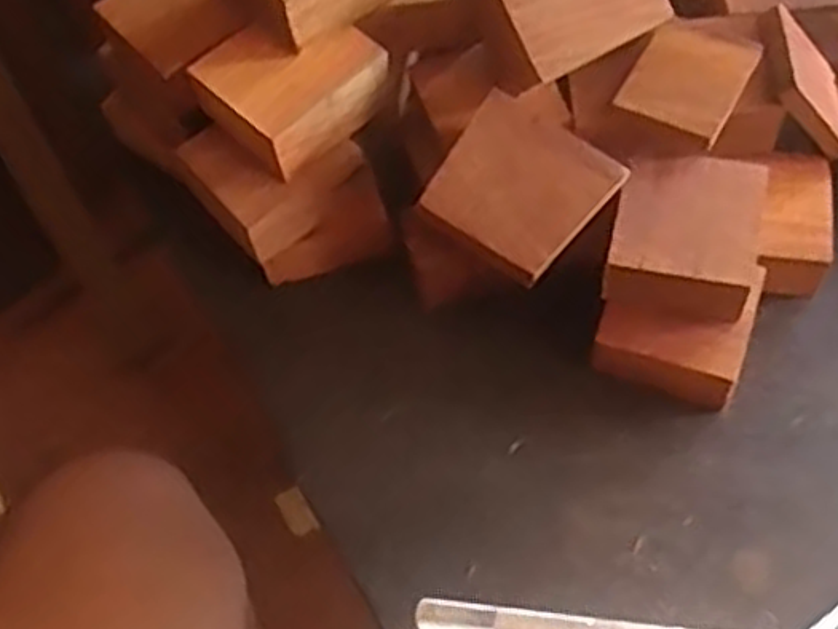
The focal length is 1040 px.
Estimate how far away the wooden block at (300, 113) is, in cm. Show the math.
Edge pixels: (226, 132), (366, 35)
Actual span ≈ 6.9 cm
Apparent span = √((366 − 226)² + (132 − 35)²) = 170 px
Depth = focal length × actual span ÷ apparent span = 1040 × 6.9 ÷ 170 = 42.2 cm
